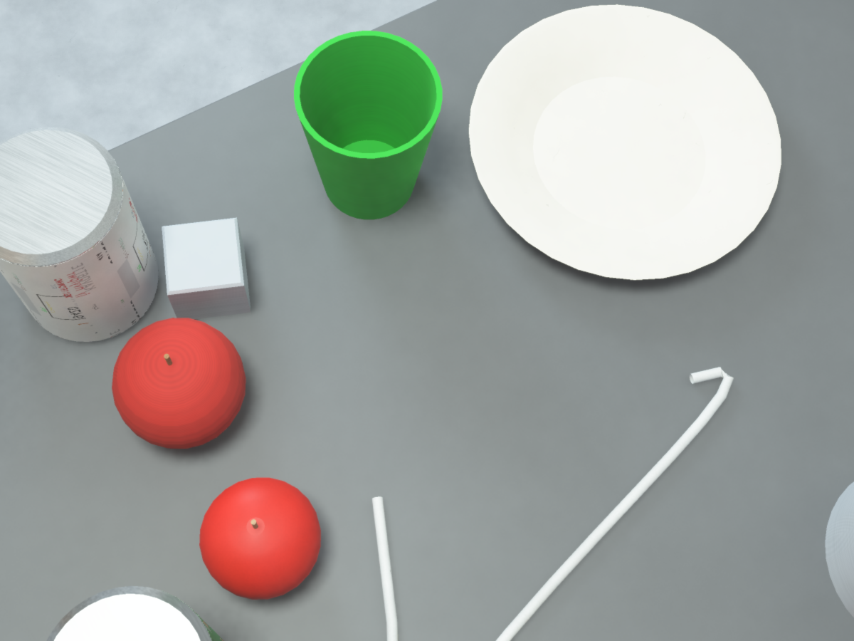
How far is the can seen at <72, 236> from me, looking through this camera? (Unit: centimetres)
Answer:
55.1 centimetres
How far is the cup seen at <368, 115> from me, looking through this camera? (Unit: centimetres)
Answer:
67.8 centimetres
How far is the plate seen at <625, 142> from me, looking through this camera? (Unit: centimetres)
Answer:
70.4 centimetres
